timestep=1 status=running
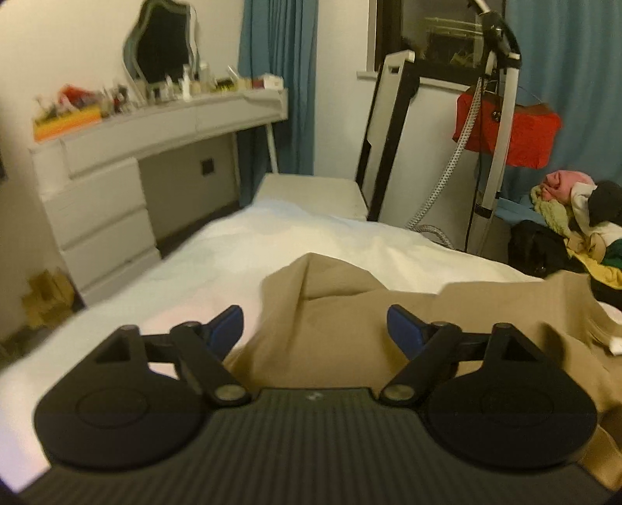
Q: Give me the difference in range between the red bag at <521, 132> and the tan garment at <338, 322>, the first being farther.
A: 51.7 cm
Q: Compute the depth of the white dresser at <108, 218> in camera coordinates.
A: 74.8 cm
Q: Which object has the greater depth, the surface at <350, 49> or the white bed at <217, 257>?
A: the surface at <350, 49>
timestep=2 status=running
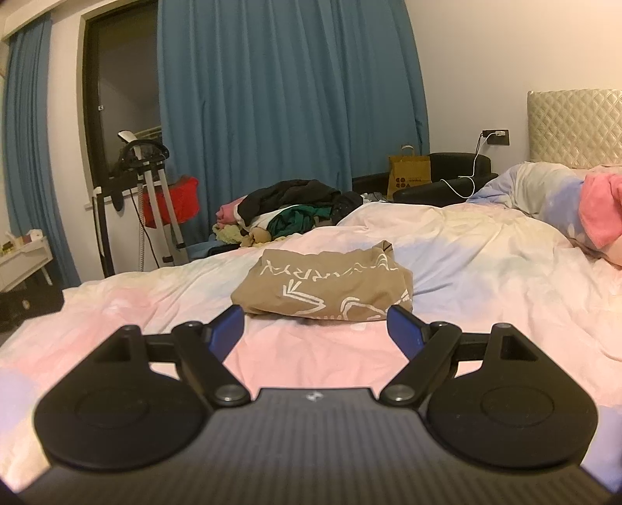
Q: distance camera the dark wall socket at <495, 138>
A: 132.9 cm
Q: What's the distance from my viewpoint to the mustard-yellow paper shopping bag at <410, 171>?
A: 162.2 cm
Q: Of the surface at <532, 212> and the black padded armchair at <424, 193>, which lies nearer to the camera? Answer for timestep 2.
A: the surface at <532, 212>
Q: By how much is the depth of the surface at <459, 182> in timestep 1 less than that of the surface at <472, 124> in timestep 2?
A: 28.1 cm
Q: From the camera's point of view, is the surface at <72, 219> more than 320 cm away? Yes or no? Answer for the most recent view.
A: no
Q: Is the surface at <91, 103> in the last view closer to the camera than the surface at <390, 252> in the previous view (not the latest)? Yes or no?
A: no
